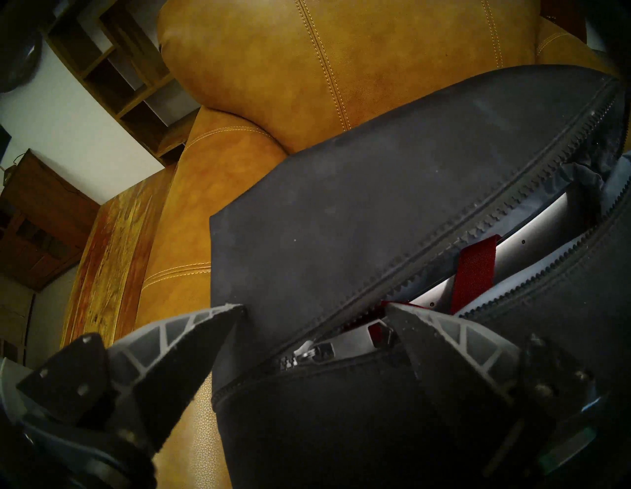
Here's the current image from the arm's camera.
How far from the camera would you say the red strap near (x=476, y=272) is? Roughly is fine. approx. 165 mm
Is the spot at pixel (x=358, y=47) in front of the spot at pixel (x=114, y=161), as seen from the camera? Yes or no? yes
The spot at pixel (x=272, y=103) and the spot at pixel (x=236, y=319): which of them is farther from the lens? the spot at pixel (x=272, y=103)
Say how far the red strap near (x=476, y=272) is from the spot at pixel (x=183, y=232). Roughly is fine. approx. 332 mm
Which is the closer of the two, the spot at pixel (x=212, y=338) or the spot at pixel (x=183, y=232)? the spot at pixel (x=212, y=338)
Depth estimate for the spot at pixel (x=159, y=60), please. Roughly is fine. approx. 1012 mm
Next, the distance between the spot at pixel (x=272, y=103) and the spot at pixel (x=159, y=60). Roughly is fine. approx. 1178 mm
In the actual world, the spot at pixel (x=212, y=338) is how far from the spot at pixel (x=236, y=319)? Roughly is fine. approx. 20 mm
